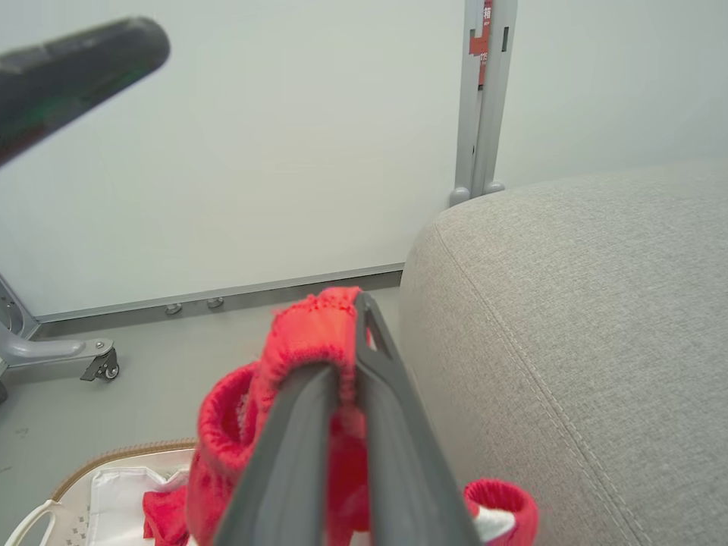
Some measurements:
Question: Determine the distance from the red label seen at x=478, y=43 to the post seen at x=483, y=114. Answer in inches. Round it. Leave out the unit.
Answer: 5

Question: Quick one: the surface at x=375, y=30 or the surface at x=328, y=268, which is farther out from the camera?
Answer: surface at x=328, y=268

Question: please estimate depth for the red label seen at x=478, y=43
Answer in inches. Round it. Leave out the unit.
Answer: 24

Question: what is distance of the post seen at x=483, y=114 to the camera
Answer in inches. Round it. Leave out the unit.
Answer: 27

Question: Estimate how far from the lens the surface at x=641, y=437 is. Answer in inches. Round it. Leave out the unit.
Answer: 8

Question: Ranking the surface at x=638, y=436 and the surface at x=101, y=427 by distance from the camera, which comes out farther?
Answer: surface at x=101, y=427

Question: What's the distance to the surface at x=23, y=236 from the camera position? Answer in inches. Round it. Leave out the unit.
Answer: 26

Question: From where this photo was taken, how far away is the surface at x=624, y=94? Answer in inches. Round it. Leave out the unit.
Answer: 27

